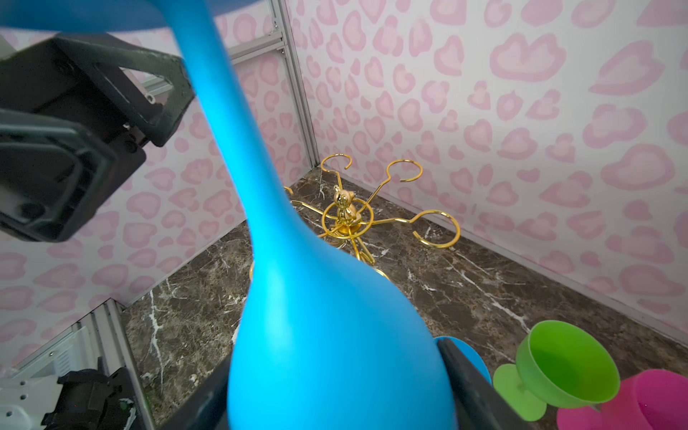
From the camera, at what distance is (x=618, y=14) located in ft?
1.00

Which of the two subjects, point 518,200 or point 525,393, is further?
point 518,200

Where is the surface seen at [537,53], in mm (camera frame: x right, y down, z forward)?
(304, -237, 373)

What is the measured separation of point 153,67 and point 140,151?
0.224 ft

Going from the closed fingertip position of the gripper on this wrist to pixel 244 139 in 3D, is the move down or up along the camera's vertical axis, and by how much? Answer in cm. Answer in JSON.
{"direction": "up", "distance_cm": 6.7}

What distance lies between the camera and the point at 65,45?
0.413ft

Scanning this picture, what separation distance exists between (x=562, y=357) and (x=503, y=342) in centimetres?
13.0

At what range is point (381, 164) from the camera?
0.73m

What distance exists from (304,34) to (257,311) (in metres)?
0.78

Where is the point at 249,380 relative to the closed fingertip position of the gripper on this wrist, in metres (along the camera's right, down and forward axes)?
(-0.022, -0.012, -0.034)

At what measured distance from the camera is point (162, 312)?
1.944ft

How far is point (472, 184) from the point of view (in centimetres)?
56.5

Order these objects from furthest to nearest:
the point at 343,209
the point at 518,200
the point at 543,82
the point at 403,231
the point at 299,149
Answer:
the point at 299,149, the point at 403,231, the point at 518,200, the point at 543,82, the point at 343,209

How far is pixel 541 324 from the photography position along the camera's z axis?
1.020 feet

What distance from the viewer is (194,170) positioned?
67.6 centimetres

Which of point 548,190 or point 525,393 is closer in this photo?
point 525,393

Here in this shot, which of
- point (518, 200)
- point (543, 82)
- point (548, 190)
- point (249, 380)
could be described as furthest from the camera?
point (518, 200)

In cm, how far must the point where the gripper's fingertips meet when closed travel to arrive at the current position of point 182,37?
10.1

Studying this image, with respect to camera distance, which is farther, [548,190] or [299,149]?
[299,149]

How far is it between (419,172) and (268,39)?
532 millimetres

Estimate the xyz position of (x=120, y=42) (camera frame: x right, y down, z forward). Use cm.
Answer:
(-11.5, -8.5, 12.5)

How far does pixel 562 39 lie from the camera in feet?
1.14

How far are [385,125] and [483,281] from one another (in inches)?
16.83

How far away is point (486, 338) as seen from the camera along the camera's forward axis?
457mm

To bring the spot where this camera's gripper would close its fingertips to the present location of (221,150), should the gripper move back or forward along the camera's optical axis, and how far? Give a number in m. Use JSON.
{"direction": "back", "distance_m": 0.039}

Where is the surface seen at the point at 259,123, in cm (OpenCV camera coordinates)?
(-25.9, -27.5, 75.8)

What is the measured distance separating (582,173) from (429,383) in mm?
536
